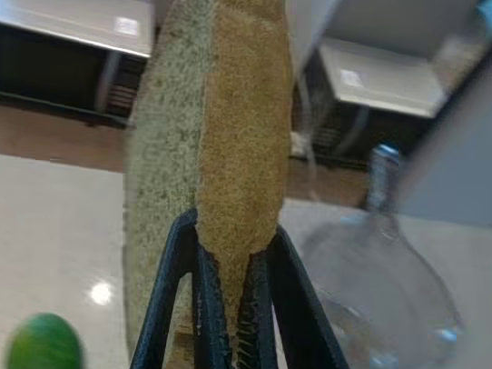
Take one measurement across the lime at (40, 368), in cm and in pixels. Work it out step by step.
Physical size ≈ 5.7 cm
Endpoints: (6, 368), (81, 368)
Size in pixels = 81 − 6 = 75 px
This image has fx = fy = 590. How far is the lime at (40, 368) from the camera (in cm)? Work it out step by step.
Depth = focal length × physical size / size in pixels = 590 × 5.7 / 75 = 44.8 cm
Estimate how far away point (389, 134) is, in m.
2.021
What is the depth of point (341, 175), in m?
2.041
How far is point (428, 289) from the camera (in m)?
0.646
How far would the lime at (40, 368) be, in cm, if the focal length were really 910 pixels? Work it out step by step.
Depth = focal length × physical size / size in pixels = 910 × 5.7 / 75 = 69.2 cm
